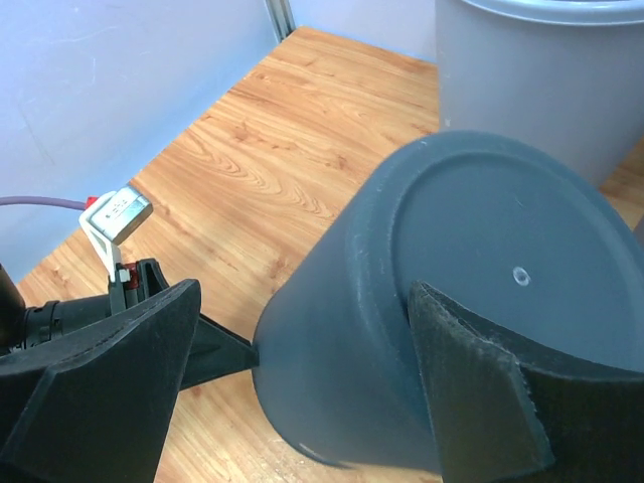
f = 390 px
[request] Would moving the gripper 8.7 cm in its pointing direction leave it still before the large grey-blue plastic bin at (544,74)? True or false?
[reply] True.
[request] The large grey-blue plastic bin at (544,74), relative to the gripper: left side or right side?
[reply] It's right for the large grey-blue plastic bin at (544,74).
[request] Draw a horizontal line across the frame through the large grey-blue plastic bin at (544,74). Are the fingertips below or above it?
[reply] In the frame, the fingertips are below the large grey-blue plastic bin at (544,74).
